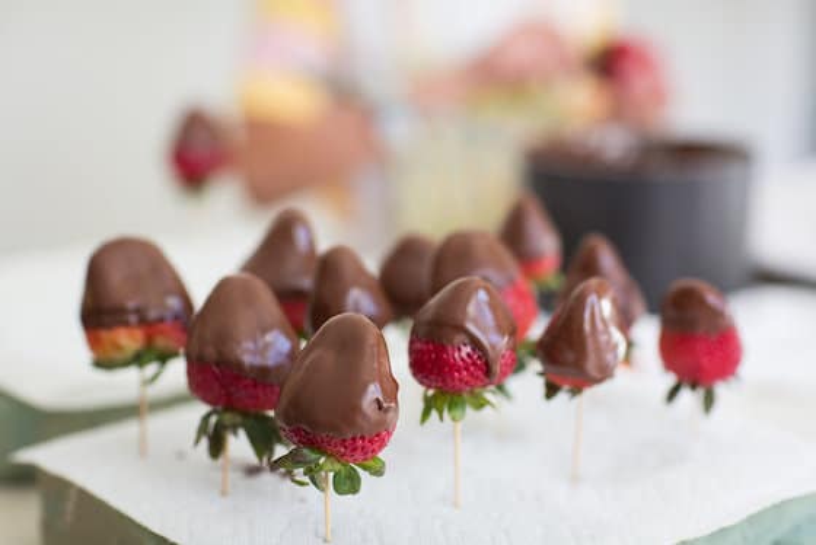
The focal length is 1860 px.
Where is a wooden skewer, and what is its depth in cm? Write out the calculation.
Pixel: (142, 414)
Edges: (142, 367), (143, 456)
Span in pixels = sqrt((143 - 142)**2 + (456 - 367)**2) = 89 px
True span ~ 3.1 cm
Distance from the camera = focal length * true span / span in pixels = 1860 * 3.1 / 89 = 64.8 cm
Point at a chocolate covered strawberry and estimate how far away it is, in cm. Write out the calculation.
Pixel: (134, 314)
Edges: (126, 238), (146, 453)
Span in pixels = sqrt((146 - 126)**2 + (453 - 238)**2) = 216 px
True span ~ 7.4 cm
Distance from the camera = focal length * true span / span in pixels = 1860 * 7.4 / 216 = 63.7 cm
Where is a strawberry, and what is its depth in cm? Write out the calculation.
Pixel: (239, 362)
Edges: (219, 456), (242, 273)
Span in pixels = sqrt((242 - 219)**2 + (456 - 273)**2) = 184 px
True span ~ 6.0 cm
Distance from the camera = focal length * true span / span in pixels = 1860 * 6.0 / 184 = 60.7 cm
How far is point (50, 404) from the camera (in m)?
0.714
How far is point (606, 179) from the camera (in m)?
0.917
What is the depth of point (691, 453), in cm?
65.1
